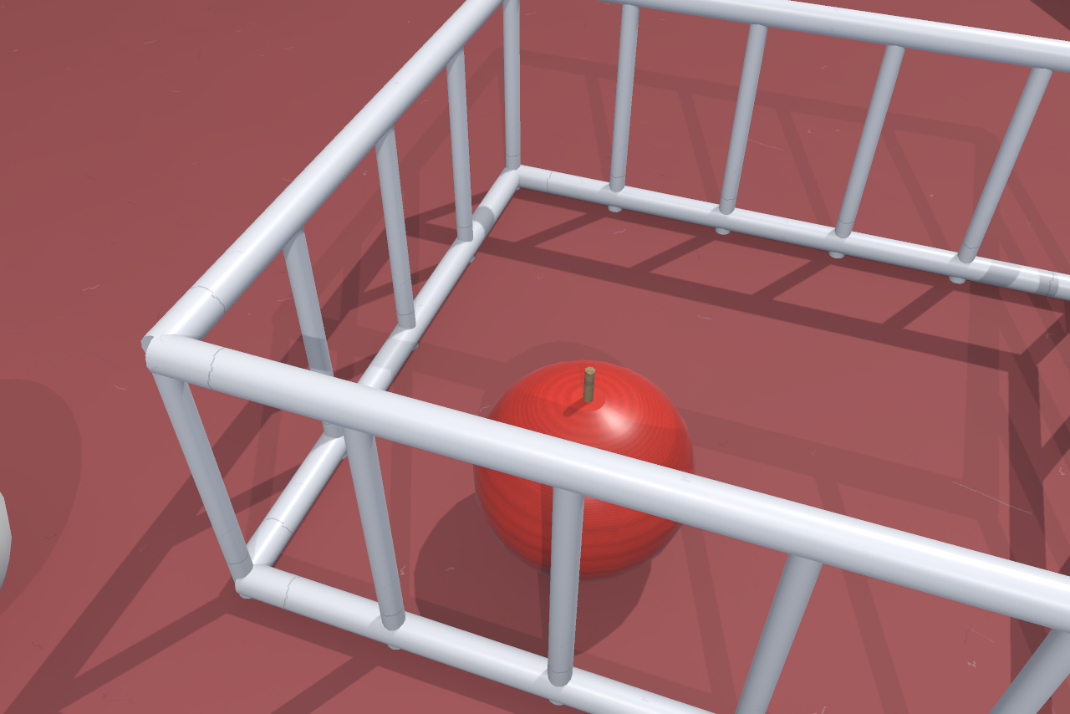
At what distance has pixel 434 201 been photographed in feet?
1.298

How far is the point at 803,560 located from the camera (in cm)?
16.7

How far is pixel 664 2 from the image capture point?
1.061 ft

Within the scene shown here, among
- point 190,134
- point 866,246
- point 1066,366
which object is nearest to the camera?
point 1066,366

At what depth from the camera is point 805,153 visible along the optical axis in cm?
42.4

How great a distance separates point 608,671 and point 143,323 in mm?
209

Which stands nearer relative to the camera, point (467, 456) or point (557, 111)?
point (467, 456)

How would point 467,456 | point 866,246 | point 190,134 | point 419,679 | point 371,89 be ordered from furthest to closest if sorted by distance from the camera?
point 371,89, point 190,134, point 866,246, point 419,679, point 467,456

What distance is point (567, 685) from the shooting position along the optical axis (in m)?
0.231

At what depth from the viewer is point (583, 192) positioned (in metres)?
0.388

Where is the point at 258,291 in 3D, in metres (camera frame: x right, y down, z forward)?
(-0.103, -0.025, 0.353)

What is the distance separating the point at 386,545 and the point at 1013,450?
204 mm

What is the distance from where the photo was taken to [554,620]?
0.693 feet

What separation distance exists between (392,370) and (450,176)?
0.419ft

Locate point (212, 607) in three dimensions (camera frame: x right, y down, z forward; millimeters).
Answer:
(-88, 68, 258)

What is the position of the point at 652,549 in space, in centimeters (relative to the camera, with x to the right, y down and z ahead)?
(3.0, 4.9, 24.1)

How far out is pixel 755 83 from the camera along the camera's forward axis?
1.097 ft

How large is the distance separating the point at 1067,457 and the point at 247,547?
0.824 ft

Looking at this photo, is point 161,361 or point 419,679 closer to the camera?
point 161,361

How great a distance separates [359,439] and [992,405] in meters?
0.224

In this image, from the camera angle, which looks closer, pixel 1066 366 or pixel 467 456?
pixel 467 456

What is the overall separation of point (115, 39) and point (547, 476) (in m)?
0.439

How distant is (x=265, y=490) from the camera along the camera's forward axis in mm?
287
